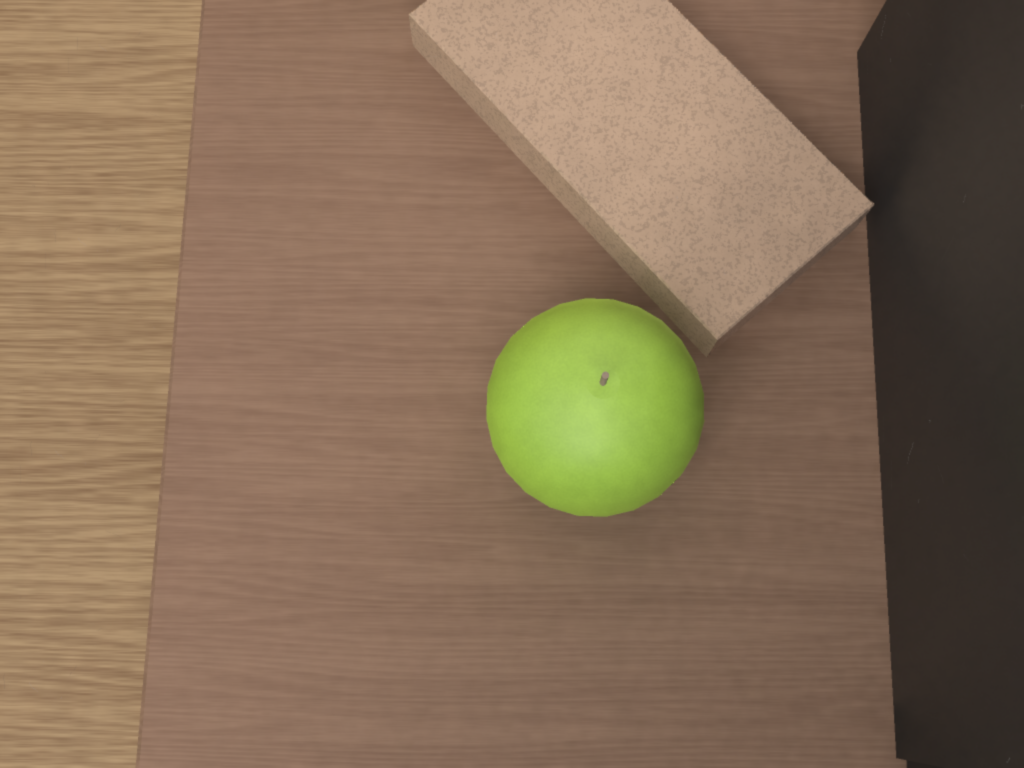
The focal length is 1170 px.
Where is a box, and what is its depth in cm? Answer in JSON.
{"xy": [649, 147], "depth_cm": 48.9}
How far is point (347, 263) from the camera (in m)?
0.50
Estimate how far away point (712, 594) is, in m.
0.47
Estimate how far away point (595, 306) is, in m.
0.43
